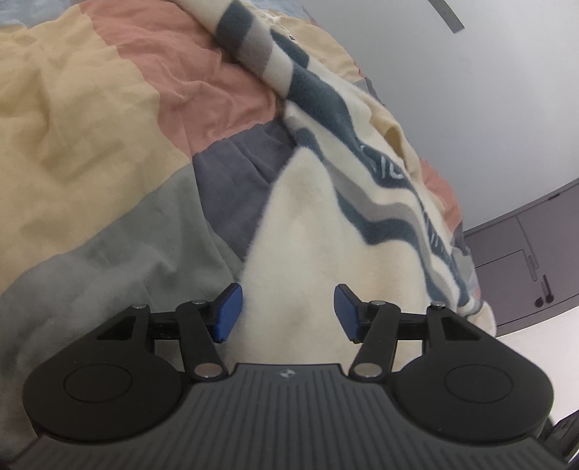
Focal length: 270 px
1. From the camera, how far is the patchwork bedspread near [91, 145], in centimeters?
about 11.0 cm
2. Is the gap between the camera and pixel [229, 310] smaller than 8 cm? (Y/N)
N
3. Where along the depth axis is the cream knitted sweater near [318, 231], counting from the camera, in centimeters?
about 22.3 cm
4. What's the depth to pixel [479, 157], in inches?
about 54.1 in
